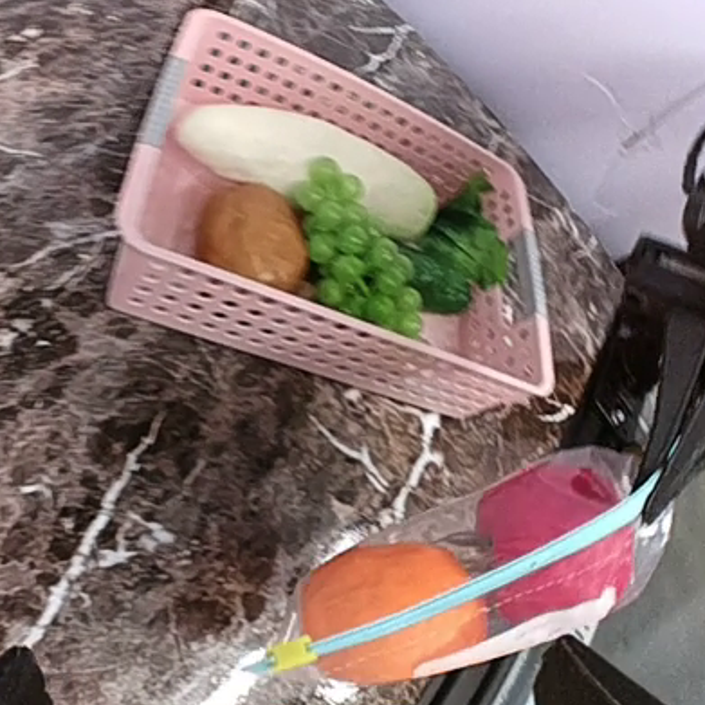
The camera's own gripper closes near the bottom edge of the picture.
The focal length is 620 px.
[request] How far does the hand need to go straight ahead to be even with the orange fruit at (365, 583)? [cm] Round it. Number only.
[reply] 10
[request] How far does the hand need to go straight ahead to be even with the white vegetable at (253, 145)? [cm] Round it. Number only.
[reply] 33
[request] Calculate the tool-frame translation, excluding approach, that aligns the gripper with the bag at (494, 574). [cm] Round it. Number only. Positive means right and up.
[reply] 7, -6
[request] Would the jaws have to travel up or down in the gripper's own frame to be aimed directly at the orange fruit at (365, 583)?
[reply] down
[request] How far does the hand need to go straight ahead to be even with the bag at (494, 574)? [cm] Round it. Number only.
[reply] 8
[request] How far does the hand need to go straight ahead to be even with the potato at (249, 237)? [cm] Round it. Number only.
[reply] 28
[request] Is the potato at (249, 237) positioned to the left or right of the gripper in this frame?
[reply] left
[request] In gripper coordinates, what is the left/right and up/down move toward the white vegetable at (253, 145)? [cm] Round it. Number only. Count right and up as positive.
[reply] -2, 6
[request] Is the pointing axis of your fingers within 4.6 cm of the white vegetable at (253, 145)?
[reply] no
